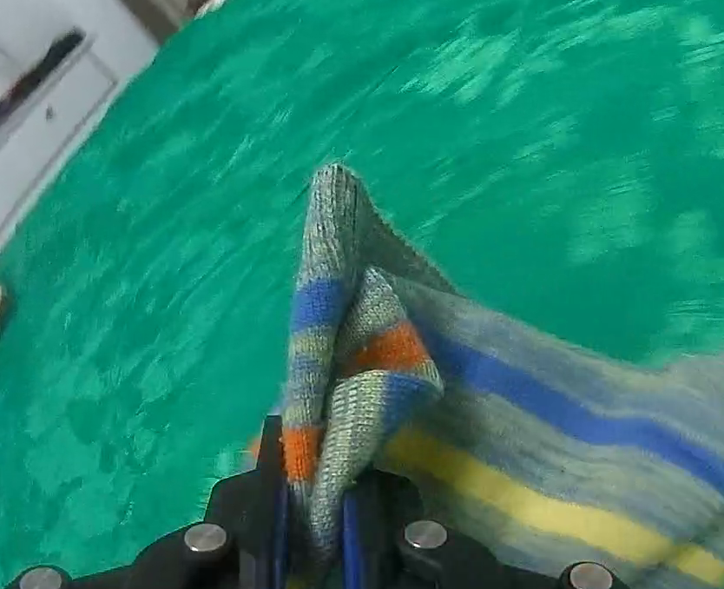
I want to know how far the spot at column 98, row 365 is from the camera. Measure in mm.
409
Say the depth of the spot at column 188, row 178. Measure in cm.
51.8
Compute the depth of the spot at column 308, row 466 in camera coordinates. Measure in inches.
3.7
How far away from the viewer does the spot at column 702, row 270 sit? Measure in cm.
21.5
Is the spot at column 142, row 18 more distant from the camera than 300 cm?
no
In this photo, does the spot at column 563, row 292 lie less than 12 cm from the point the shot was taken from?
no
